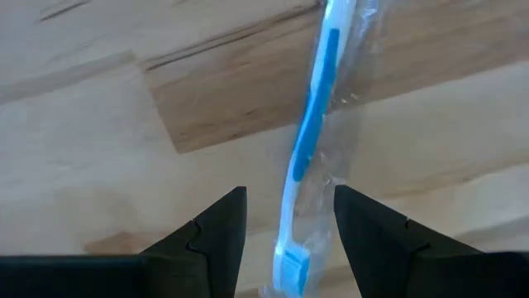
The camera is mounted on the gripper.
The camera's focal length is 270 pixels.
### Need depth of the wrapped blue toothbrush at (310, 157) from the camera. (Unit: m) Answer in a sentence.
Looking through the camera, the wrapped blue toothbrush at (310, 157) is about 0.124 meters away.

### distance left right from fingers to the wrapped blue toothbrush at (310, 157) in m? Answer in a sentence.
Measured sideways from the fingers, the position of the wrapped blue toothbrush at (310, 157) is 0.008 meters right.

